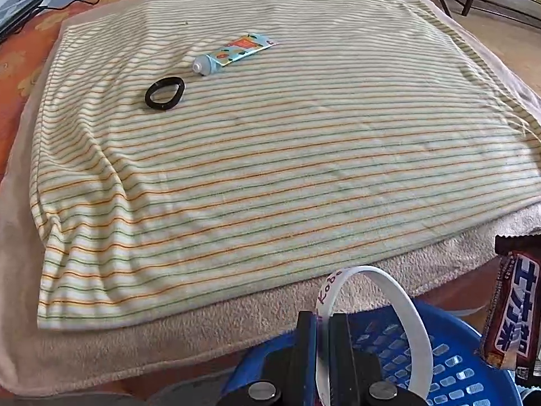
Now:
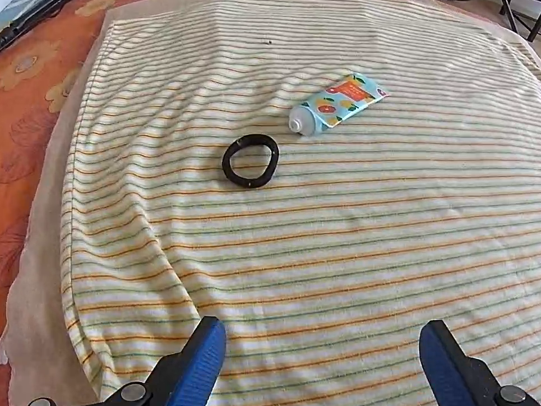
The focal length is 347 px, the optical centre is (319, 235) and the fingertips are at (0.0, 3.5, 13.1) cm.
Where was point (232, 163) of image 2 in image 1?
[152, 97]
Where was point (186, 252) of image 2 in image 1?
[116, 149]
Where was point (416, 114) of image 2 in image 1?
[298, 53]
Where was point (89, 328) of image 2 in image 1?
[46, 205]
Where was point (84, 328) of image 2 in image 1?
[43, 205]
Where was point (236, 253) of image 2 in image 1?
[151, 147]
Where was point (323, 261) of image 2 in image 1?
[211, 143]
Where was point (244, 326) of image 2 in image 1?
[152, 186]
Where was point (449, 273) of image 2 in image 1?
[316, 146]
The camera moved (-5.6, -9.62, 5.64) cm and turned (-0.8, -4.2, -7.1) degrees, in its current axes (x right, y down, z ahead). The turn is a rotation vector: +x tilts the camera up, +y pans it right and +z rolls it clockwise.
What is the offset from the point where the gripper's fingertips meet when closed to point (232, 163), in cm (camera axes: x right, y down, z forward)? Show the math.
In image 1: (152, 97)
Lens distortion: too large to triangulate
Depth by eye ≈ 21.7 cm
Right of the camera ≈ -5.6 cm
Down from the camera ≈ -4.7 cm
From the fingertips = (right, down, depth) - fingertips = (-5.6, -4.7, 21.7) - (0.0, 3.5, 13.1) = (-5.6, -8.2, 8.6) cm
Would closing now pinch that exact spot? no
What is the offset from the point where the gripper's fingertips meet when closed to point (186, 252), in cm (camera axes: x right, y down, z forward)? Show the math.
In image 1: (116, 149)
Lens distortion: too large to triangulate
Depth by eye ≈ 18.0 cm
Right of the camera ≈ -7.3 cm
Down from the camera ≈ 0.9 cm
From the fingertips = (right, down, depth) - fingertips = (-7.3, 0.9, 18.0) - (0.0, 3.5, 13.1) = (-7.3, -2.6, 4.9) cm
Would closing now pinch that exact spot? no
